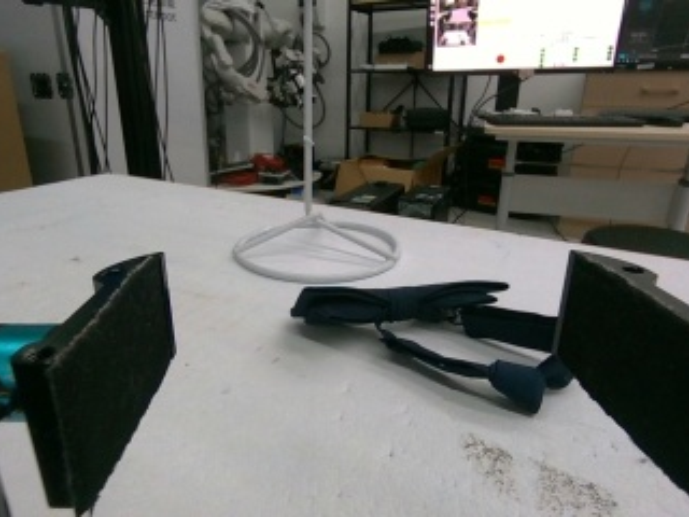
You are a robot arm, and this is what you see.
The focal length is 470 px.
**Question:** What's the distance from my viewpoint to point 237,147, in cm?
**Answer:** 326.4 cm.

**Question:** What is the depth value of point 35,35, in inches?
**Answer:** 76.8 in.

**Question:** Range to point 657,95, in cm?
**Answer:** 213.1 cm.

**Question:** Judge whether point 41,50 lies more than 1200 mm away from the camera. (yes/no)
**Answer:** Yes.

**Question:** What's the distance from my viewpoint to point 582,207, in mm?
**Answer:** 1811 mm.

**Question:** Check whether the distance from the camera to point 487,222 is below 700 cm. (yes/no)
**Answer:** Yes.

